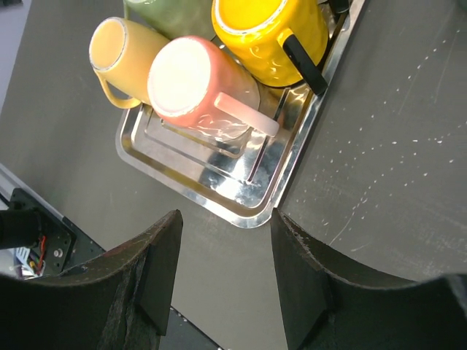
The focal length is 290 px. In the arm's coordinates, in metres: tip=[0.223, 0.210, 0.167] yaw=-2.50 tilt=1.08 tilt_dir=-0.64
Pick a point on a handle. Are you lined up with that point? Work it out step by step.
Handle: at (226, 103)
Where the gripper would land, going straight down: (301, 216)
Offset right in the picture ~ -0.042 m
Offset up in the picture ~ 0.096 m
Picture right, in the arm's axes = (cos(yaw), sin(yaw)) = (cos(-2.50), sin(-2.50)) = (-0.801, -0.598)
Picture up, in the arm's axes = (-sin(yaw), cos(yaw)) = (0.598, -0.801)
Move = offset right * picture right + offset up * picture up = -0.042 * (-0.801, -0.598) + 0.096 * (0.598, -0.801) = (0.091, -0.052) m
Target = tip + move = (0.223, 0.210) + (0.091, -0.052) = (0.314, 0.158) m
Distance to move = sqrt(0.091**2 + (-0.052)**2) = 0.105 m
Lined up (within 0.02 m)? 0.105 >= 0.02, so no
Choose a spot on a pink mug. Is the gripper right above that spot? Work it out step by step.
Pink mug: at (200, 91)
Where the gripper would land, going straight down: (301, 216)
Offset right in the picture ~ -0.059 m
Offset up in the picture ~ 0.105 m
Picture right, in the arm's axes = (cos(yaw), sin(yaw)) = (cos(-2.50), sin(-2.50)) = (-0.801, -0.598)
Picture up, in the arm's axes = (-sin(yaw), cos(yaw)) = (0.598, -0.801)
Move = offset right * picture right + offset up * picture up = -0.059 * (-0.801, -0.598) + 0.105 * (0.598, -0.801) = (0.110, -0.049) m
Target = tip + move = (0.223, 0.210) + (0.110, -0.049) = (0.333, 0.161) m
Distance to move = sqrt(0.110**2 + (-0.049)**2) = 0.120 m
Lined up (within 0.02 m)? 0.120 >= 0.02, so no
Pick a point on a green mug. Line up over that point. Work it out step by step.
Green mug: at (176, 18)
Where the gripper would land, going straight down: (301, 216)
Offset right in the picture ~ -0.108 m
Offset up in the picture ~ 0.207 m
Picture right, in the arm's axes = (cos(yaw), sin(yaw)) = (cos(-2.50), sin(-2.50)) = (-0.801, -0.598)
Picture up, in the arm's axes = (-sin(yaw), cos(yaw)) = (0.598, -0.801)
Move = offset right * picture right + offset up * picture up = -0.108 * (-0.801, -0.598) + 0.207 * (0.598, -0.801) = (0.210, -0.101) m
Target = tip + move = (0.223, 0.210) + (0.210, -0.101) = (0.433, 0.109) m
Distance to move = sqrt(0.210**2 + (-0.101)**2) = 0.233 m
Already lined up (within 0.02 m)? 0.233 >= 0.02, so no
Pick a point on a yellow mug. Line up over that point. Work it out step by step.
Yellow mug: at (124, 47)
Where the gripper would land, going straight down: (301, 216)
Offset right in the picture ~ -0.138 m
Offset up in the picture ~ 0.162 m
Picture right, in the arm's axes = (cos(yaw), sin(yaw)) = (cos(-2.50), sin(-2.50)) = (-0.801, -0.598)
Picture up, in the arm's axes = (-sin(yaw), cos(yaw)) = (0.598, -0.801)
Move = offset right * picture right + offset up * picture up = -0.138 * (-0.801, -0.598) + 0.162 * (0.598, -0.801) = (0.207, -0.047) m
Target = tip + move = (0.223, 0.210) + (0.207, -0.047) = (0.430, 0.163) m
Distance to move = sqrt(0.207**2 + (-0.047)**2) = 0.212 m
Already lined up (within 0.02 m)? 0.212 >= 0.02, so no
